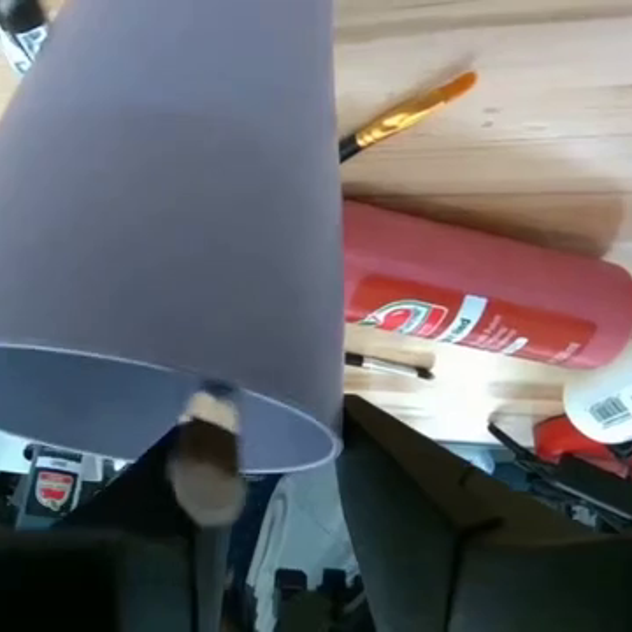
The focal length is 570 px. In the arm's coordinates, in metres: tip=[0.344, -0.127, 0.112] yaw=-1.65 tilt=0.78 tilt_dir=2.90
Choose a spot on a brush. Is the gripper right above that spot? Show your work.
Brush: pixel (202, 460)
Where the gripper would land: (287, 416)
Offset right in the picture ≈ -0.011 m
Offset up in the picture ≈ 0.030 m (measured in the arm's xy plane; from this camera angle, the point appears below the landing spot)
Picture right, in the arm's axes = (cos(yaw), sin(yaw)) = (cos(-1.65), sin(-1.65)) = (-0.079, -0.997)
Picture up, in the arm's axes = (-sin(yaw), cos(yaw)) = (0.997, -0.079)
Move = offset right * picture right + offset up * picture up = -0.011 * (-0.079, -0.997) + 0.030 * (0.997, -0.079) = (0.031, 0.009) m
New position = tip + move = (0.344, -0.127) + (0.031, 0.009) = (0.375, -0.118) m
Distance to move = sqrt(0.031^2 + 0.009^2) = 0.032 m
Lined up (within 0.02 m)? 0.032 >= 0.02, so no
